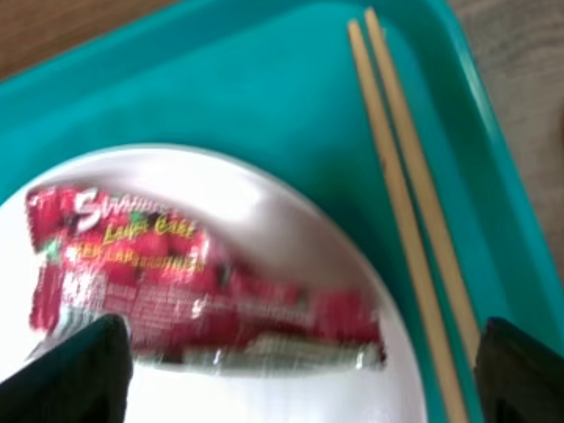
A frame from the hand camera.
[request] How far is it, along the gripper's heading, from the fingertips to the large white plate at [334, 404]?
[reply] The remaining forward travel before the fingers are even with the large white plate is 56 mm.
[request] sideways move needed to align with the large white plate?
[reply] With respect to the gripper tips, the lateral displacement of the large white plate is 12 mm right.
[request] What distance lies between the shiny red snack wrapper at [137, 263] and the tips of the gripper?
[reply] The straight-line distance between the gripper tips and the shiny red snack wrapper is 101 mm.
